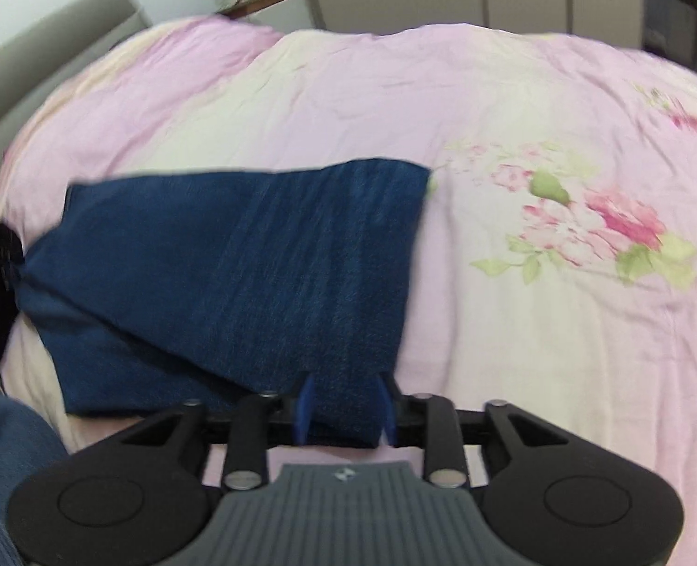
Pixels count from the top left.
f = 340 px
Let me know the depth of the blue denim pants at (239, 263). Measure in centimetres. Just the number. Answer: 25.0
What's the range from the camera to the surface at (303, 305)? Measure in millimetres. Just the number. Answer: 221
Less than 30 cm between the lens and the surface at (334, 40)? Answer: no
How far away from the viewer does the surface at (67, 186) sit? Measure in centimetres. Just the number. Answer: 42.9
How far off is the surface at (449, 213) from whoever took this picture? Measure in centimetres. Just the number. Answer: 25.3
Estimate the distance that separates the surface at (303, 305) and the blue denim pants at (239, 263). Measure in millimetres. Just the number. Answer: 67
